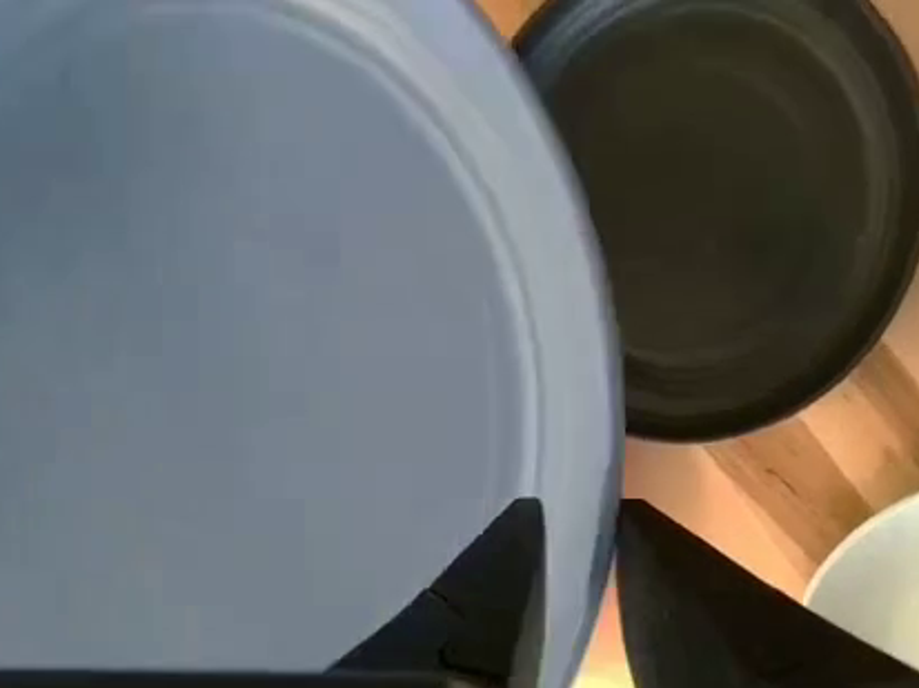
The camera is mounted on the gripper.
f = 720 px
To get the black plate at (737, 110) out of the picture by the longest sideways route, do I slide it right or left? left
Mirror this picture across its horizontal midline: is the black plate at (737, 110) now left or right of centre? right
